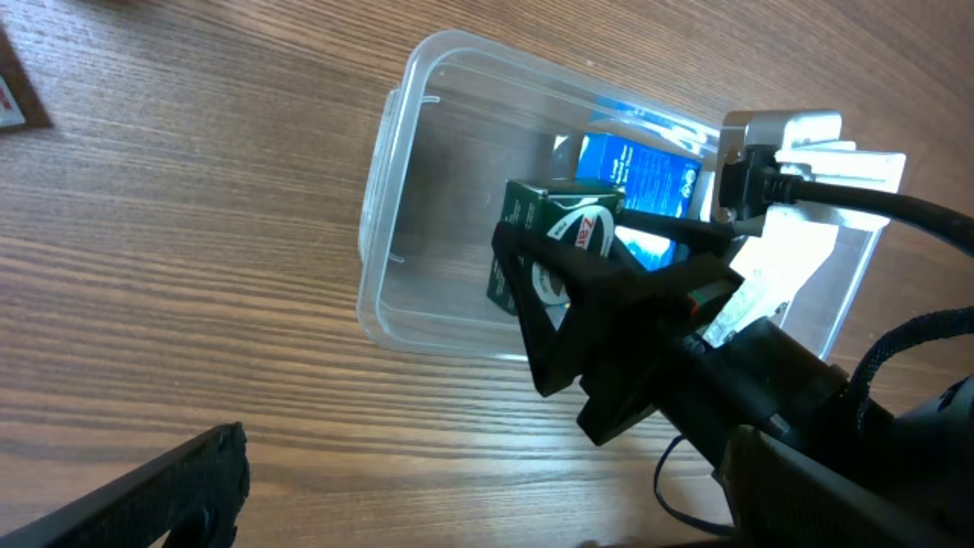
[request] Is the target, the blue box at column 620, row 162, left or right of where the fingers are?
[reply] right
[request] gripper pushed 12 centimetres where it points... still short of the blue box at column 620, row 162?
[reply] yes
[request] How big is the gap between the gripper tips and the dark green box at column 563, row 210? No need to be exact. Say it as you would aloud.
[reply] fifteen centimetres
